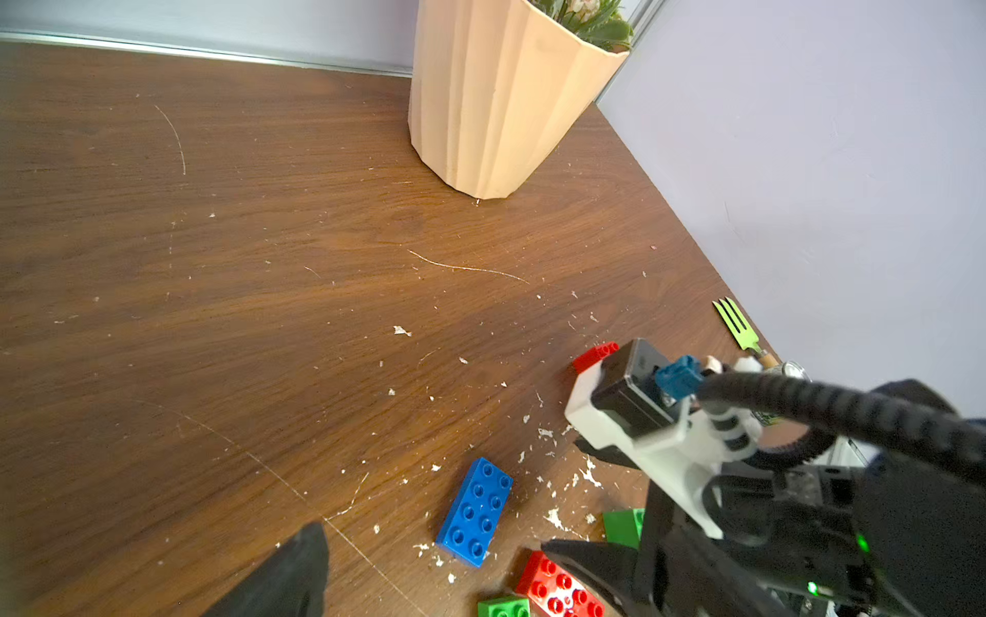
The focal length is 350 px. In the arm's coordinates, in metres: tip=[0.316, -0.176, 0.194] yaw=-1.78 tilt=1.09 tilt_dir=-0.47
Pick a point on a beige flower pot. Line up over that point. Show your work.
Beige flower pot: pixel (508, 78)
Spot straight below the gripper: (374, 545)
Gap right in the picture ≈ 0.027 m
Gap up in the picture ≈ 0.312 m
Picture right, in the arm's axes = (cos(yaw), sin(yaw)) = (cos(-1.78), sin(-1.78)) = (-0.208, -0.978)
Picture up, in the arm's axes = (-sin(yaw), cos(yaw)) = (0.978, -0.208)
Move = gap right × picture right + gap up × picture up = 0.027 × (-0.208, -0.978) + 0.312 × (0.978, -0.208) = (0.300, -0.091) m
New position = tip + move = (0.316, -0.176) + (0.300, -0.091) = (0.616, -0.267) m
Distance to move = √(0.300² + (-0.091)²) = 0.313 m
Lined up to begin with (within 0.02 m)? 0.313 ≥ 0.02, so no
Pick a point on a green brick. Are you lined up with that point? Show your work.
Green brick: pixel (624, 523)
Spot straight below the gripper: (374, 545)
Gap right in the picture ≈ 0.209 m
Gap up in the picture ≈ 0.018 m
Picture right, in the arm's axes = (cos(yaw), sin(yaw)) = (cos(-1.78), sin(-1.78)) = (-0.208, -0.978)
Picture up, in the arm's axes = (-sin(yaw), cos(yaw)) = (0.978, -0.208)
Move = gap right × picture right + gap up × picture up = 0.209 × (-0.208, -0.978) + 0.018 × (0.978, -0.208) = (-0.026, -0.208) m
New position = tip + move = (0.316, -0.176) + (-0.026, -0.208) = (0.290, -0.384) m
Distance to move = √((-0.026)² + (-0.208)²) = 0.210 m
Lined up (within 0.02 m)? 0.210 ≥ 0.02, so no
